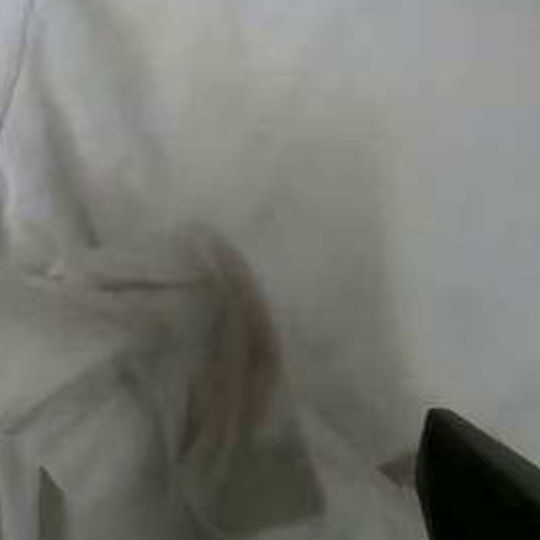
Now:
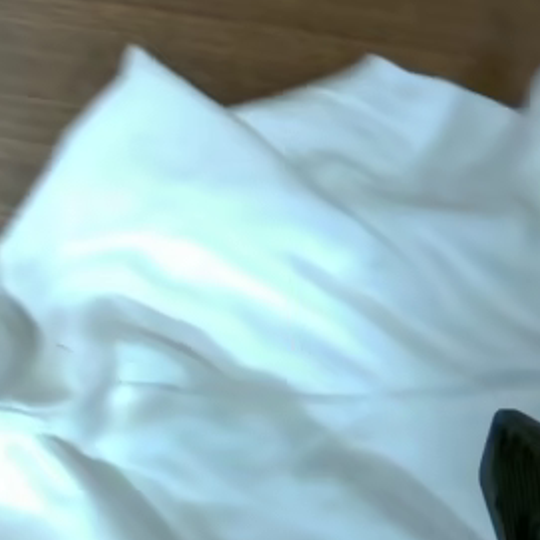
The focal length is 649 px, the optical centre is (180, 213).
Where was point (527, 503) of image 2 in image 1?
on the gripper
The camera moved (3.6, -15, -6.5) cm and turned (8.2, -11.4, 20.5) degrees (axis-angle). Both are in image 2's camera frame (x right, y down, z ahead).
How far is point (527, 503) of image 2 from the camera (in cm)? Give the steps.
Same point in image 1: it moves with the camera, so can't triangulate
Depth by eye ≈ 8.4 cm
